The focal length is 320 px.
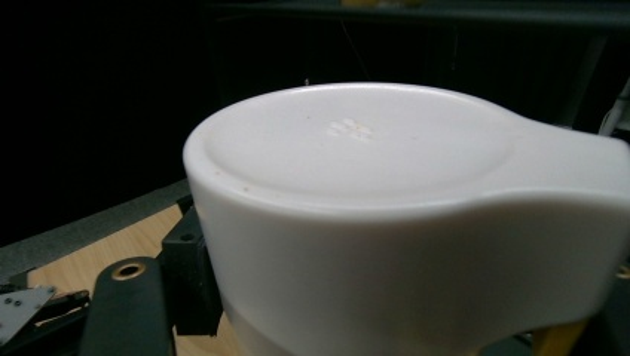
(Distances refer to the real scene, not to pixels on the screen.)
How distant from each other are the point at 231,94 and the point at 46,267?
1.057 m

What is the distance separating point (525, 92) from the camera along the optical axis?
1.892 metres

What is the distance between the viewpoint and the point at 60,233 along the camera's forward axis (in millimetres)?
1130

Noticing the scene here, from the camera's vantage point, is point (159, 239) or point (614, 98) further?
point (614, 98)

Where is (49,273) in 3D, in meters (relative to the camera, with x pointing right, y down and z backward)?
(-0.339, 0.123, -0.411)

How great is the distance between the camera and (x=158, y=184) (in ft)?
4.321

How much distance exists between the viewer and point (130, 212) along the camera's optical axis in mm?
1211

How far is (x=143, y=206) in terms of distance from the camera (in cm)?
124.1

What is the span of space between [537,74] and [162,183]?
204.3 centimetres

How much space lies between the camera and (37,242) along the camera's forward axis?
3.573ft

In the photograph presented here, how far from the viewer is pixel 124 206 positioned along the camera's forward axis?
124.1cm

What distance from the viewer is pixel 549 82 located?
178.1 cm

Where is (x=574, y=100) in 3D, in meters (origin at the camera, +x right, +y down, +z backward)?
(1.384, -0.414, -1.707)

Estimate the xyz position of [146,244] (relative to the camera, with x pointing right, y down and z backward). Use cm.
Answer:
(-24.0, 9.5, -46.0)

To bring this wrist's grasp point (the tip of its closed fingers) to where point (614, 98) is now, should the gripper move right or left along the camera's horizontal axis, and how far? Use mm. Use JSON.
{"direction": "right", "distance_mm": 1483}

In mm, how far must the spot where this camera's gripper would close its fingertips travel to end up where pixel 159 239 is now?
432

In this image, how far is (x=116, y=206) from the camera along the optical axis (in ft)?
4.076

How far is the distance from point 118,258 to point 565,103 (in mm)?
2155

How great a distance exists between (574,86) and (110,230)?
227.0 cm

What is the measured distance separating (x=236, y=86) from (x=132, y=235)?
1.010 meters

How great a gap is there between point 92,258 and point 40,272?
2.18 inches
